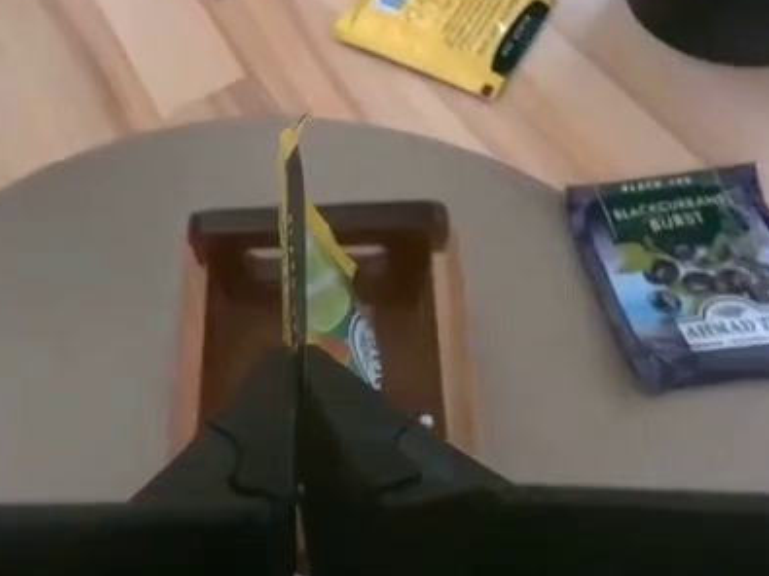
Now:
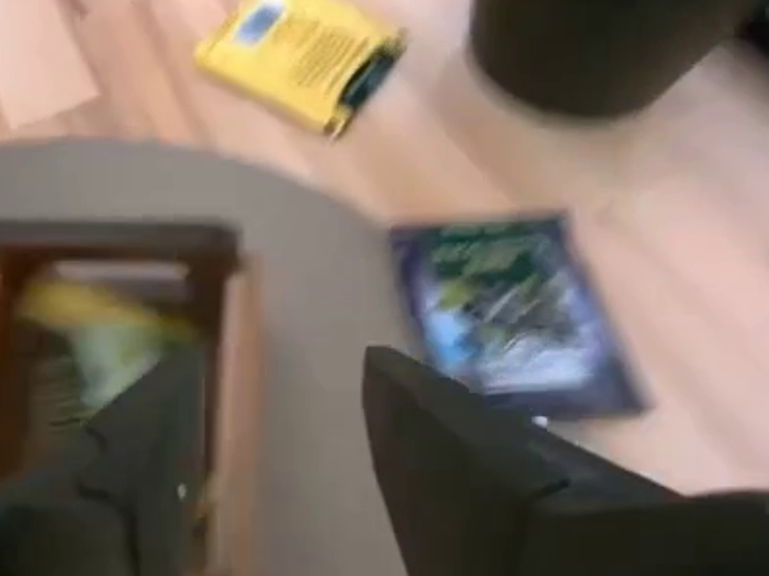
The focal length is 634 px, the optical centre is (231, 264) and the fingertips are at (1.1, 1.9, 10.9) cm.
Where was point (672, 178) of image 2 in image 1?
out of view
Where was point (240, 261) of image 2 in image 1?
[447, 236]
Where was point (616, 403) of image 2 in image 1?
out of view
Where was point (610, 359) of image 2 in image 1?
out of view
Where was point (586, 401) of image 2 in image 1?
out of view
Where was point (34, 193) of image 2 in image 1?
[195, 178]
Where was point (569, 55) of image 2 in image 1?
out of view
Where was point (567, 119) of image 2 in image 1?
[743, 66]
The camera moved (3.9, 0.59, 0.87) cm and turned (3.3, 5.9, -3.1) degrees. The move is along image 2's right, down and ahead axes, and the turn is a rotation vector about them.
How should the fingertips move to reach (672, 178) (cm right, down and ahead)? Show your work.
In image 1: out of view, so can't triangulate
Depth: about 23.8 cm
Right of the camera: about 16.8 cm
Down from the camera: about -3.3 cm
Offset = (right, down, depth) - fingertips = (16.8, -3.3, 23.8) - (1.1, 1.9, 10.9) = (15.7, -5.2, 12.9) cm
Between the fingers? no
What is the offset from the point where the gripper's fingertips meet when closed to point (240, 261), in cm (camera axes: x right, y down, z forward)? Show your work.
In image 1: (447, 236)
Lens distortion: small
Corrected for the turn = (447, 236) rotated by (-3.3, -5.9, 3.1) degrees = (376, 282)
Disparity in x = 376 - 240 = 136 px
Pixels from centre = 376 - 231 = 145 px
Depth = (focal length * move right - pixels from centre * move ahead) / disparity = (634 * 3.9 - 145 * 0.87) / 136 = (2472.6 - 126.15) / 136 = 2346.45 / 136 = 17.3 cm
Right of the camera = (x - centre x) * depth / focal length = (240 - 231) * 17.3 / 634 = 0.2 cm
Down from the camera = (y - centre y) * depth / focal length = (261 - 264) * 17.3 / 634 = -0.1 cm
Offset = (right, down, depth) - fingertips = (0.2, -0.1, 17.3) - (1.1, 1.9, 10.9) = (-0.9, -2.0, 6.4) cm
Between the fingers? no
